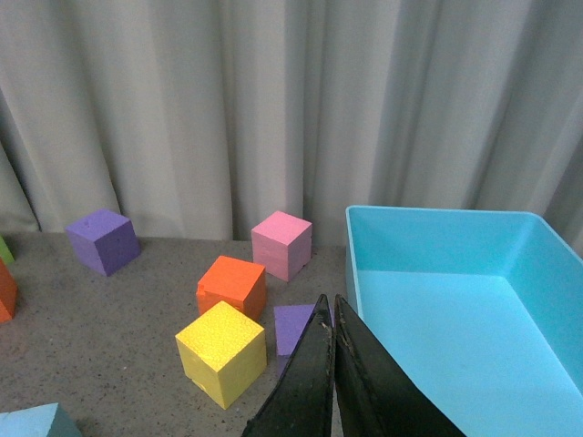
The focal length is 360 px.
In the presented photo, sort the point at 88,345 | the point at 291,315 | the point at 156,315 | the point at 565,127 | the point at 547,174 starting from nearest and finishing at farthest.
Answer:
the point at 291,315
the point at 88,345
the point at 156,315
the point at 565,127
the point at 547,174

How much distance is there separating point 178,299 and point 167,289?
2.6 centimetres

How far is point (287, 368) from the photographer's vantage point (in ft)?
0.235

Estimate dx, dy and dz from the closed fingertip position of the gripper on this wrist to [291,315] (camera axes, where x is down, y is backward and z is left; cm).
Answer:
(6.8, -25.4, 0.8)

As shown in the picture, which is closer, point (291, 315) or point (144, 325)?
point (291, 315)

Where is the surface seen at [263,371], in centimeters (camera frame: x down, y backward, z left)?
(15.2, -37.0, 2.9)

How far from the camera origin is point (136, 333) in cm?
41.5

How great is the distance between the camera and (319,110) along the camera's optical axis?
50.1 cm

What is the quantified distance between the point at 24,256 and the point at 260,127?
1.312ft

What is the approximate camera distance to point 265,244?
0.482 meters

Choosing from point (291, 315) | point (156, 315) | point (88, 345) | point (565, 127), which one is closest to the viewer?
point (291, 315)

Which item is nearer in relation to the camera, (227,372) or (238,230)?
(227,372)

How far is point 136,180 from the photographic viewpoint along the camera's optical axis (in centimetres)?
54.4

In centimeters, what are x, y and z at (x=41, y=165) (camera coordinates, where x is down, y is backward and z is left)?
(-8.0, -49.9, 34.8)

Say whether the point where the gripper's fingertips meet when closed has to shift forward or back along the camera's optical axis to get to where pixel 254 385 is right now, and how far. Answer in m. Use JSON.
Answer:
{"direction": "forward", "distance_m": 0.257}

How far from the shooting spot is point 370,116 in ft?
1.567

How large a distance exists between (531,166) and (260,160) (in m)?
0.393

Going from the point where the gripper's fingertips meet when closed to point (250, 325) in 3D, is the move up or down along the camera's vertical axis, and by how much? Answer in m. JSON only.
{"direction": "down", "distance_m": 0.074}

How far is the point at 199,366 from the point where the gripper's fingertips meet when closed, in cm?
26.5

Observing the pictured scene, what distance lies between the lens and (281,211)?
525mm

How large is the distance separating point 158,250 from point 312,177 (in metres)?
0.258

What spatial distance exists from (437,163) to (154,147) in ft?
1.335

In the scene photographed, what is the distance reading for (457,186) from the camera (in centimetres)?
52.6

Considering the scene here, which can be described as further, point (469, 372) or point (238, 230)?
point (238, 230)

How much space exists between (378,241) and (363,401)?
425 mm

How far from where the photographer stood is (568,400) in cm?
34.7

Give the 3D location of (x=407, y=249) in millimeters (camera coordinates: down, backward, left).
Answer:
(36, -485, -155)
